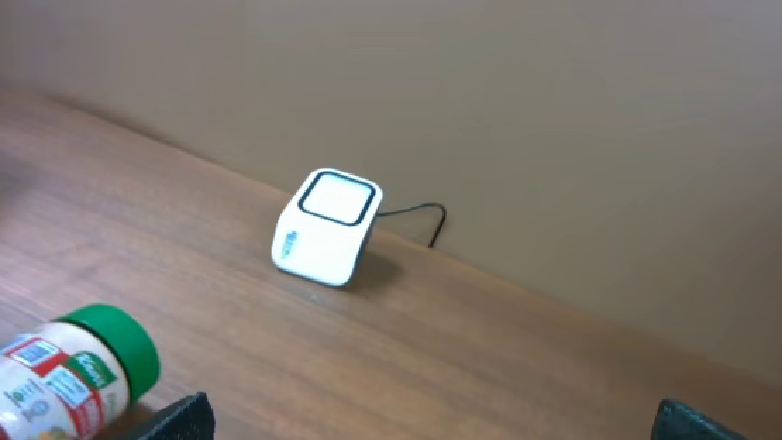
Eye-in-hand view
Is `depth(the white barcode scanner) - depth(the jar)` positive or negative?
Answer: Positive.
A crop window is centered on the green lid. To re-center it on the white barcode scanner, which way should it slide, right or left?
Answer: Right.
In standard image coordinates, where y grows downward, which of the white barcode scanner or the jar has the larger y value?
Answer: The jar.
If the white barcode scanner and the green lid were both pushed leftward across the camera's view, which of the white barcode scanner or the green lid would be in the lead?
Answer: The green lid.
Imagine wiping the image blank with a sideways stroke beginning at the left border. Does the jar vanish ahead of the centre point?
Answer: Yes.
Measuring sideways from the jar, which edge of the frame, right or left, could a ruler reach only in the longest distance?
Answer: Right.
